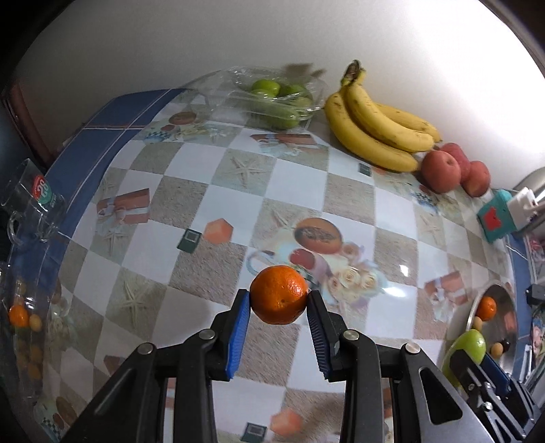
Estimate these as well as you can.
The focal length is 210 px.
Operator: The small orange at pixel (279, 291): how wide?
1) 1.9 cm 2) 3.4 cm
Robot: 2)
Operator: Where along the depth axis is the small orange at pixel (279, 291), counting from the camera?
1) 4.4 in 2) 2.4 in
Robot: 1)
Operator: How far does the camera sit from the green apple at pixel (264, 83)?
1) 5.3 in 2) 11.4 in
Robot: 2)
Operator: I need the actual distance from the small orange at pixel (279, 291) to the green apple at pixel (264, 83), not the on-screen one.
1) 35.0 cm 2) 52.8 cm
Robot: 1)
